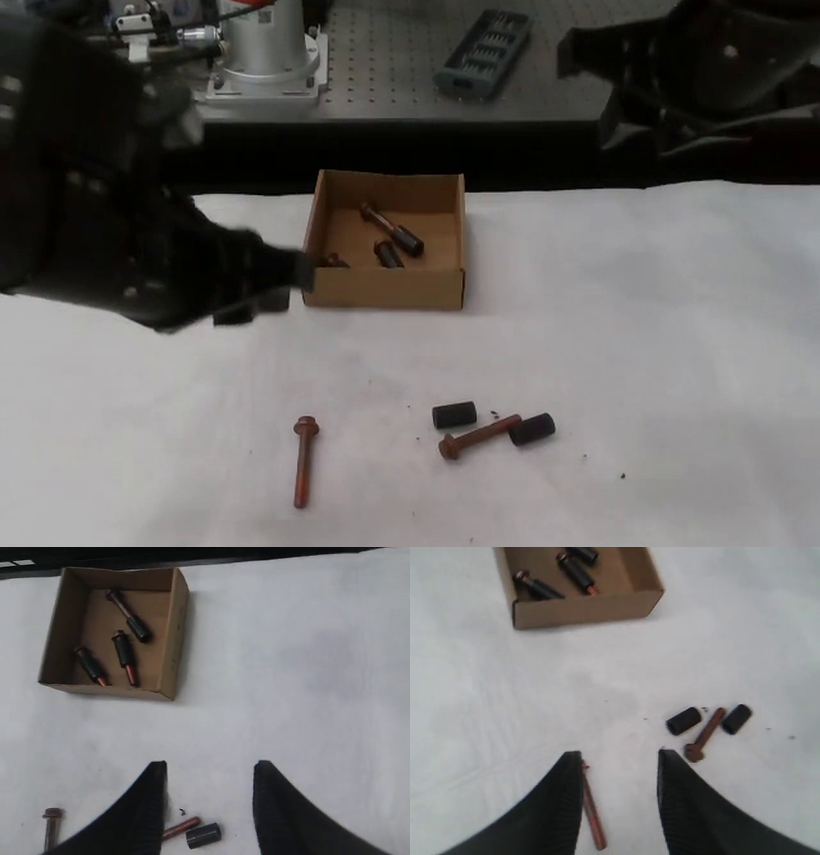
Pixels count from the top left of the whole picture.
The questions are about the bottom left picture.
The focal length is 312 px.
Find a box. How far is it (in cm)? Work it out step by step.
Pixel: (173, 631)
Endpoints: (51, 620), (183, 638)
Span in the image = sqrt((183 - 51)^2 + (638 - 620)^2) = 133 px
Actual span ≈ 15.6 cm
Depth = focal length * actual span / span in the image = 312 * 15.6 / 133 = 36.6 cm
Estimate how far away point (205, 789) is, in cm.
35.4
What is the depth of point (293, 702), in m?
0.353
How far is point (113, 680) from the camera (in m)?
0.396
